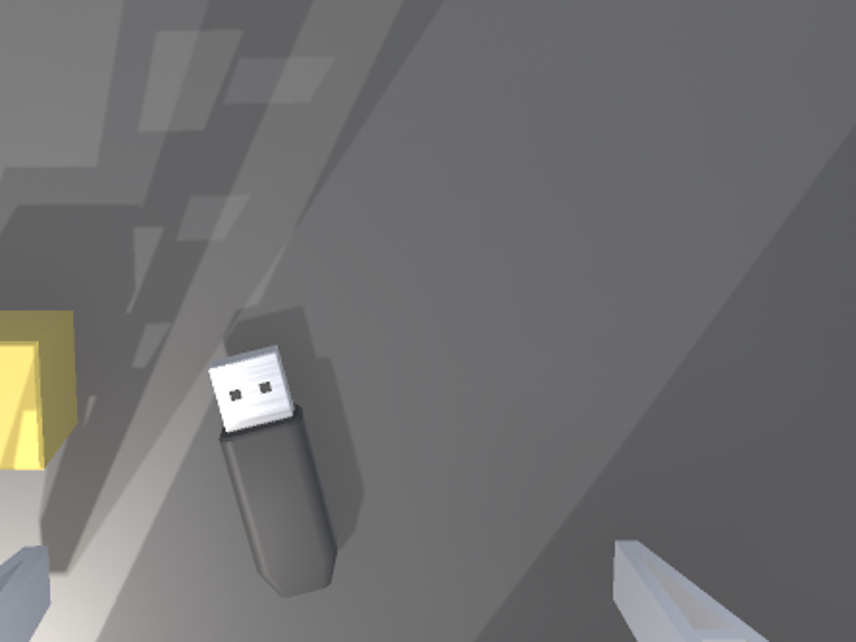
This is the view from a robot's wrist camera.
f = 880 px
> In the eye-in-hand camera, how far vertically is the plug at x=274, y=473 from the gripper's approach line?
0.8 in up
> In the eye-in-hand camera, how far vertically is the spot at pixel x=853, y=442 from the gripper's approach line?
0.9 in up
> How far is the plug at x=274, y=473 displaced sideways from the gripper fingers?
0.4 in to the left
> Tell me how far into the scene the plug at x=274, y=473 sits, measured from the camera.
5.9 in
